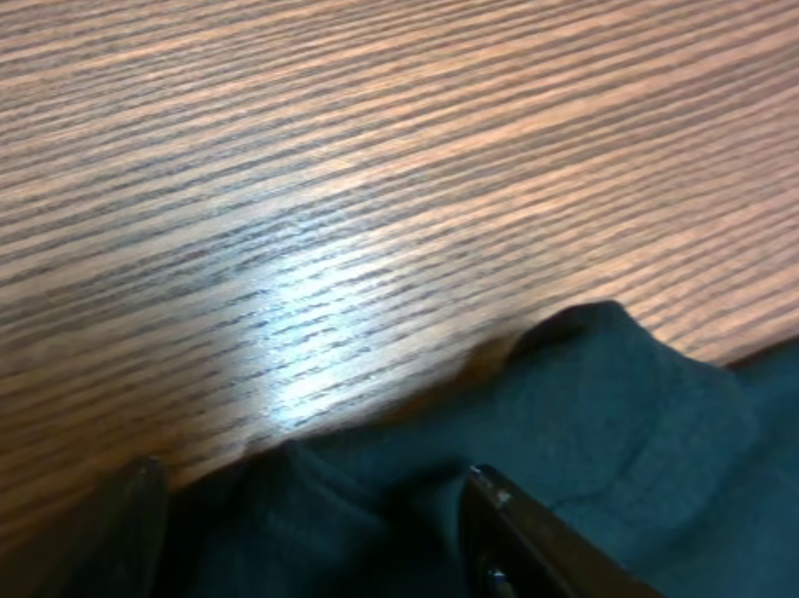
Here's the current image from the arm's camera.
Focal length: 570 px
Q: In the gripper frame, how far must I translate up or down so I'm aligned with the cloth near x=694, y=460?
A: down: 2.1cm
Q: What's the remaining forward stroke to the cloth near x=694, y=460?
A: 2.9cm
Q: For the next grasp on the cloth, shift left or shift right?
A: right
